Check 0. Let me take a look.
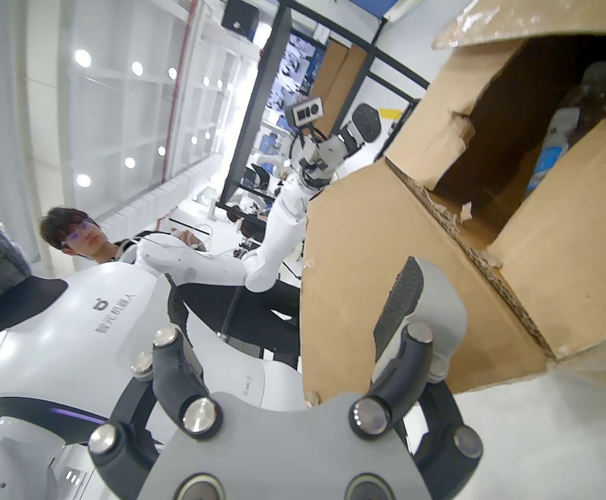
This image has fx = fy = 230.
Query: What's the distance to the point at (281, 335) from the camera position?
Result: Approximately 996mm.
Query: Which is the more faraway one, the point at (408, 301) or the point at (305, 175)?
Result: The point at (305, 175).
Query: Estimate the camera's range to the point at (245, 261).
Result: Approximately 728mm.
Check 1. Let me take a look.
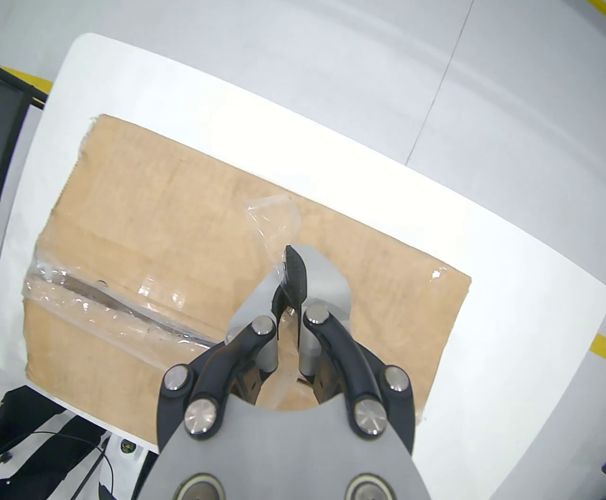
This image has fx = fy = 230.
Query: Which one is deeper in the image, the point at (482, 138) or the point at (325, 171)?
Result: The point at (482, 138).
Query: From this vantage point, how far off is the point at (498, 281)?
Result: Approximately 338mm.
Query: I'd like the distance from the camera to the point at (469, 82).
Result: Approximately 872mm.
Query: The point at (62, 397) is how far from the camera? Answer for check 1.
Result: Approximately 181mm.
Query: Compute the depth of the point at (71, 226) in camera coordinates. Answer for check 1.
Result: Approximately 165mm.
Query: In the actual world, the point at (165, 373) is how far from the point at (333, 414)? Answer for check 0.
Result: Approximately 49mm.
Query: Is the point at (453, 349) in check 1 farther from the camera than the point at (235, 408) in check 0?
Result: Yes.
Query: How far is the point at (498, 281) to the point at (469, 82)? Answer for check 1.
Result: Approximately 1006mm.
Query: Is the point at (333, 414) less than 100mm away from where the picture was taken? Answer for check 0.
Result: Yes.
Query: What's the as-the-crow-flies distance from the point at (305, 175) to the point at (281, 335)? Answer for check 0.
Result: Approximately 765mm.
